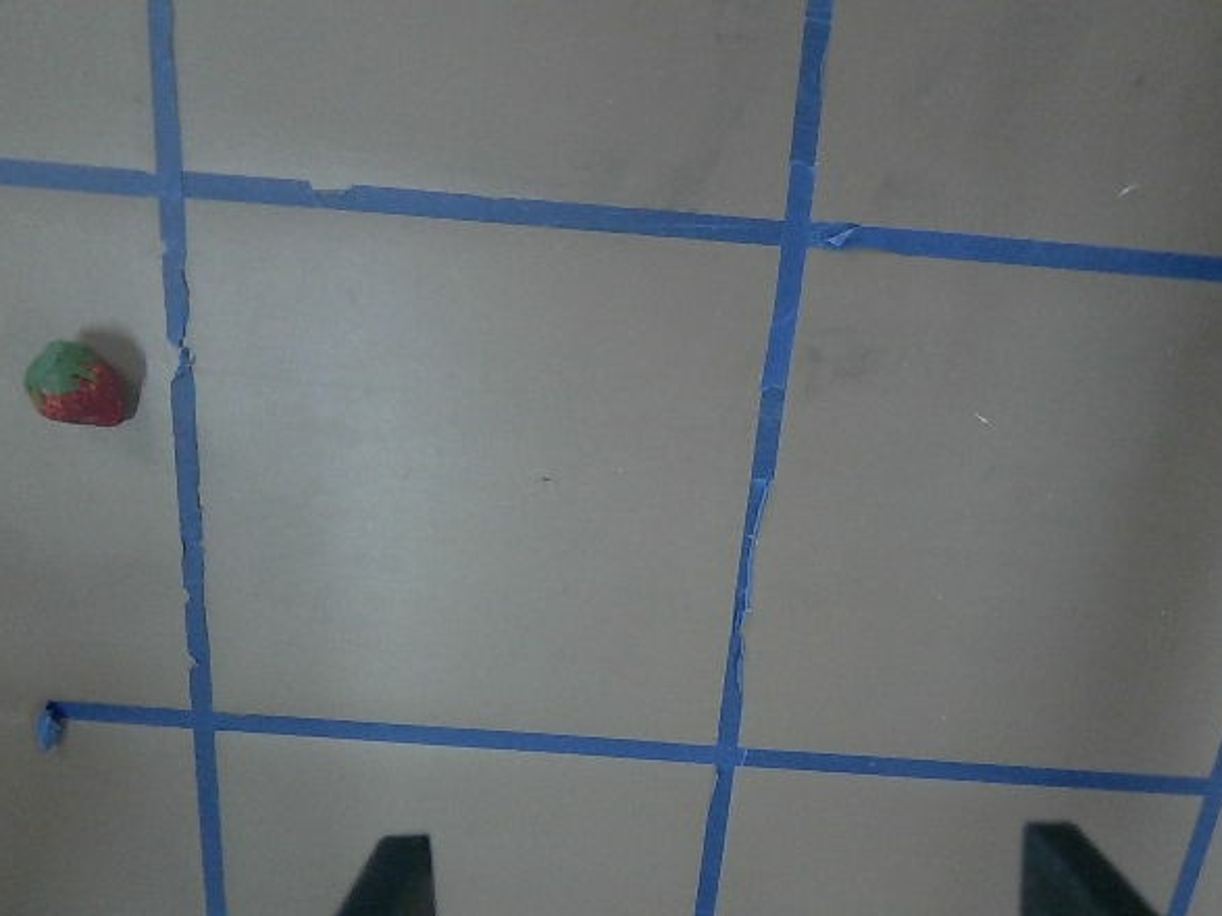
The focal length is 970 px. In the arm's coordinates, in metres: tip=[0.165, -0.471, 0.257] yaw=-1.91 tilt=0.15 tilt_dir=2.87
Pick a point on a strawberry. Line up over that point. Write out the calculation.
Strawberry: pixel (73, 386)
Spot straight below the gripper: (675, 487)
Error right in the image ≈ -0.230 m
Error up in the image ≈ 0.053 m
Image right, in the arm's axes = (cos(yaw), sin(yaw)) = (cos(-1.91), sin(-1.91)) = (-0.333, -0.943)
Image up, in the arm's axes = (-sin(yaw), cos(yaw)) = (0.943, -0.333)
Move = error right × image right + error up × image up = -0.230 × (-0.333, -0.943) + 0.053 × (0.943, -0.333) = (0.127, 0.199) m
Target = tip + move = (0.165, -0.471) + (0.127, 0.199) = (0.292, -0.272) m
Length of the move = √(0.127² + 0.199²) = 0.236 m
Lined up to begin with (within 0.02 m)? 0.236 ≥ 0.02, so no
